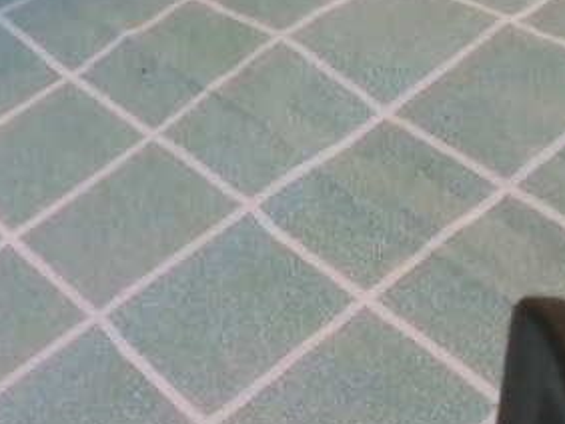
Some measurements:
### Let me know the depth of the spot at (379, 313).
About 0.274 m.

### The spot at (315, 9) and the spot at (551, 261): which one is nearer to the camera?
The spot at (551, 261).

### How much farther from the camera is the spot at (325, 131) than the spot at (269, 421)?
About 0.056 m.

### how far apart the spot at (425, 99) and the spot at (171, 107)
About 0.067 m.

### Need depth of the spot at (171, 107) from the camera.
About 0.327 m.

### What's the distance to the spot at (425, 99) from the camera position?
About 0.319 m.

